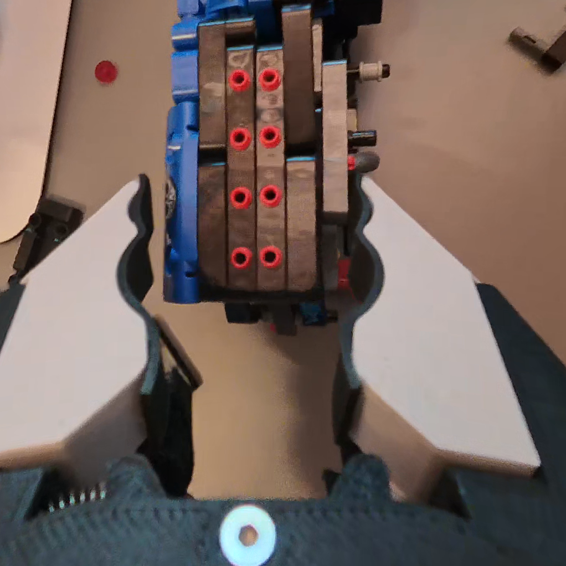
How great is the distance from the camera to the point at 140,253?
0.335 ft

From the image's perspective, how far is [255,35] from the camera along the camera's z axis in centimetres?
13.3

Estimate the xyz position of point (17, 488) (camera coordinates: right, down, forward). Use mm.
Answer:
(-34, 26, 59)

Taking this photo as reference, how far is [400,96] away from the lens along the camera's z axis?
0.638ft

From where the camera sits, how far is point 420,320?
0.09 m

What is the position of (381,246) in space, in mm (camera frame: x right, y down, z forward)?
(22, -9, 102)

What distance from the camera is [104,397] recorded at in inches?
2.72

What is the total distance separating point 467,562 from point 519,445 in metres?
0.02

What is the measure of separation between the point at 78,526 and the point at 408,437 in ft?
0.14

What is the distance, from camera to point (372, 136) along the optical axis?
147mm

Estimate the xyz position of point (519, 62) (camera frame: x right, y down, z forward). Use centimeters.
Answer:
(10.0, -9.6, 18.8)

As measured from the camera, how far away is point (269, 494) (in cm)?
21.0

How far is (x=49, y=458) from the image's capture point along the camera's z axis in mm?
62

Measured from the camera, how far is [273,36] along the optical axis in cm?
14.6
